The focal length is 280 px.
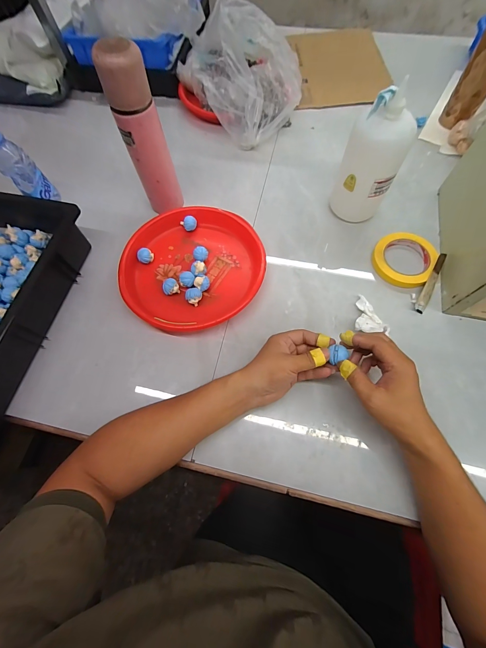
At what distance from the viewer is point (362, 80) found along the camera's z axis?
2.440ft

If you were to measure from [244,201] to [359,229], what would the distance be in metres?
0.238

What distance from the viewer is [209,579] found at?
343 mm

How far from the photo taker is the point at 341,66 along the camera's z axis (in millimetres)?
748

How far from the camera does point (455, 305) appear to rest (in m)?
0.442

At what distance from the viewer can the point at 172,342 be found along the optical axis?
0.469m

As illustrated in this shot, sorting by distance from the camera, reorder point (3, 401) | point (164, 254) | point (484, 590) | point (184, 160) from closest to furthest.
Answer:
point (484, 590), point (3, 401), point (164, 254), point (184, 160)

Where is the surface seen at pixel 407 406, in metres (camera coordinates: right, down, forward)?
(0.191, 0.096, 0.321)

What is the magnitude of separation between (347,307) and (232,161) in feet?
1.399

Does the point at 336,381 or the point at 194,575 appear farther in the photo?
the point at 336,381

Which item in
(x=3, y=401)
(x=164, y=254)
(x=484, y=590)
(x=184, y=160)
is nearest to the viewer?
(x=484, y=590)

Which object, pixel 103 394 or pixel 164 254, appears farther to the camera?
pixel 164 254

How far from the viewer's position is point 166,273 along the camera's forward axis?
1.691ft

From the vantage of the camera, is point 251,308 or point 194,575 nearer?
point 194,575

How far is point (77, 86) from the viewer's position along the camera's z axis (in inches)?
28.16

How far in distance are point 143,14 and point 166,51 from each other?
0.070 meters

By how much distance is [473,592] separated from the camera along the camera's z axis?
0.961 feet

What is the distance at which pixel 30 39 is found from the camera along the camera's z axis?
2.059 feet

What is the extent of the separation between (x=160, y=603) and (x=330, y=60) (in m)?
1.146

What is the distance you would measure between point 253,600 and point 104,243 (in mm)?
609

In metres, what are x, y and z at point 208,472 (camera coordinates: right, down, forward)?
(-0.050, 0.216, 0.403)

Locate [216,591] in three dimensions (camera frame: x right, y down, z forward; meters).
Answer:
(-0.032, 0.315, 0.326)

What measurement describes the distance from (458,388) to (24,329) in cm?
66.9
